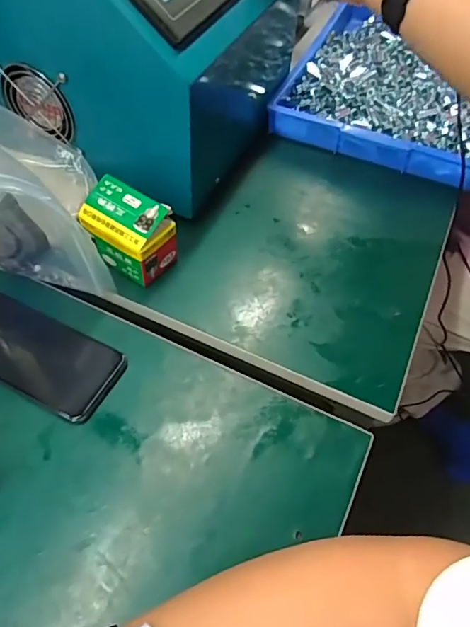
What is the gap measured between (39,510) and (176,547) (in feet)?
0.343

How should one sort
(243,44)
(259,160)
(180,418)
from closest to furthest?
(180,418), (259,160), (243,44)

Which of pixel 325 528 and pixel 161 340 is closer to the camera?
pixel 325 528

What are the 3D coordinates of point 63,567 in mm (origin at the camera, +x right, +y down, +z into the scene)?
(-120, 177, 337)

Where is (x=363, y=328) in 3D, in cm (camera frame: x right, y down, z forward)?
(12.7, 1.5, 47.7)

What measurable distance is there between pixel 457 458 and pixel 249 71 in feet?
3.105

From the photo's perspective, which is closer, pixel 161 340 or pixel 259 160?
pixel 161 340

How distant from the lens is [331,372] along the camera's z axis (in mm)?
444

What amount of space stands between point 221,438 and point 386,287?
0.240 meters

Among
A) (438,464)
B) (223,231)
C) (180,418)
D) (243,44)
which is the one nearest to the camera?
(180,418)

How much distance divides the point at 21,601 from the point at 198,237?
359mm

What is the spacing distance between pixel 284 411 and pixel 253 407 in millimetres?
27

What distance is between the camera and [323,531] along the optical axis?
35.5 cm

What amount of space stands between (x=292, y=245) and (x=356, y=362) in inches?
6.23

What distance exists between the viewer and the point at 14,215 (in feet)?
1.434

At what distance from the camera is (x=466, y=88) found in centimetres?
43.5

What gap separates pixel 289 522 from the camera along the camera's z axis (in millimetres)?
360

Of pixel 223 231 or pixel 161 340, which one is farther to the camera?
pixel 223 231

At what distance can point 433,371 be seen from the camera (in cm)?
94.8

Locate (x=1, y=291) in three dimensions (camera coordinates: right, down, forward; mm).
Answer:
(-221, -20, 457)

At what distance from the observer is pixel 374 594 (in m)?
0.269

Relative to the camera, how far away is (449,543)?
0.947ft

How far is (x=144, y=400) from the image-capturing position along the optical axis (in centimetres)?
41.7
